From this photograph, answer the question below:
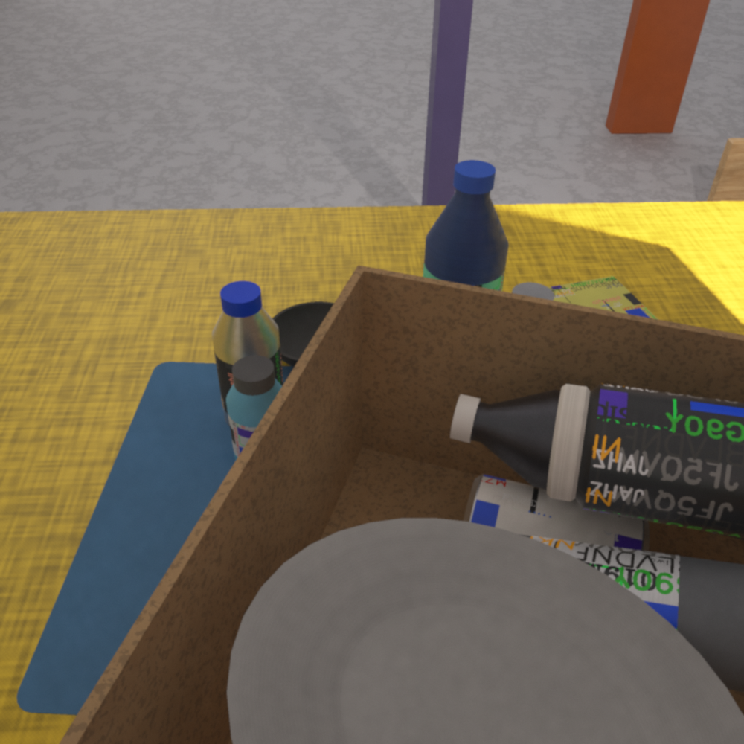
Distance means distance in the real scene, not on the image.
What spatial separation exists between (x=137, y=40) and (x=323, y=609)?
12.136 ft

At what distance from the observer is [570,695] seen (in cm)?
31.1

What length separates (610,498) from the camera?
1.223ft

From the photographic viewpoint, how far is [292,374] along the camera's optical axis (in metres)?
0.402

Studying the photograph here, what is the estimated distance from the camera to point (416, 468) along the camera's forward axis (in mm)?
575

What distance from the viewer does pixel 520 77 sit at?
122.81 inches

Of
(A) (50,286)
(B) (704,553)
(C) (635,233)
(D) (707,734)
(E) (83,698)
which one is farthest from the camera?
(C) (635,233)

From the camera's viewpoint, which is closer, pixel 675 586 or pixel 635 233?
pixel 675 586

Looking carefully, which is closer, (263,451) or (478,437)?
(263,451)

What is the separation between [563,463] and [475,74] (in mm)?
3094

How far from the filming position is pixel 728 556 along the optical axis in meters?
0.516

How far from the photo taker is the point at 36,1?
395.2cm

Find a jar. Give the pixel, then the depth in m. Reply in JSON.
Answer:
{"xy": [650, 456], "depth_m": 0.360}

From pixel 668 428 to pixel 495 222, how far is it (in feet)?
0.801

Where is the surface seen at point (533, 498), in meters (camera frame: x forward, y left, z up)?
(0.458, -0.101, -0.079)

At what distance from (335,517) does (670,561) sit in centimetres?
24.6

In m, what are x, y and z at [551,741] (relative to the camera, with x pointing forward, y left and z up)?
(0.288, -0.071, -0.146)

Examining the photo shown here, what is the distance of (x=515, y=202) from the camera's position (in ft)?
7.349
